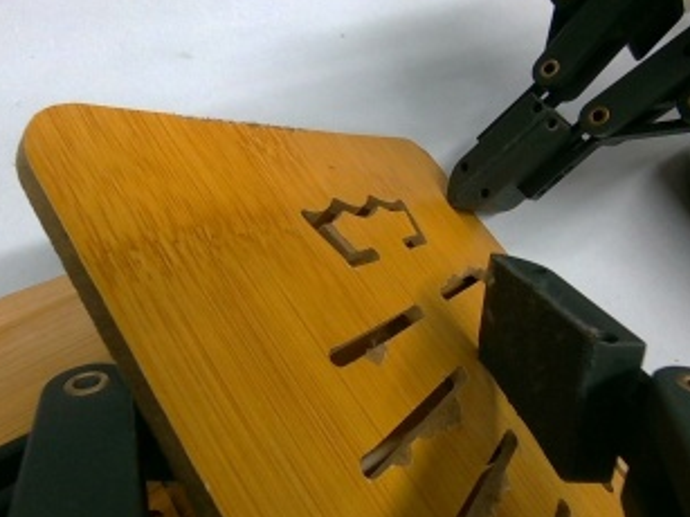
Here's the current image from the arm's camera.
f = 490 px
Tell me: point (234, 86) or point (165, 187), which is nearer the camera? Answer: point (165, 187)
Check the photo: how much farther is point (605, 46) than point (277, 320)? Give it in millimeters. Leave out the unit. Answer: 72
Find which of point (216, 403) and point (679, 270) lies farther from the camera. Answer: point (679, 270)
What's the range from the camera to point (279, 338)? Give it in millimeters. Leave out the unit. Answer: 70
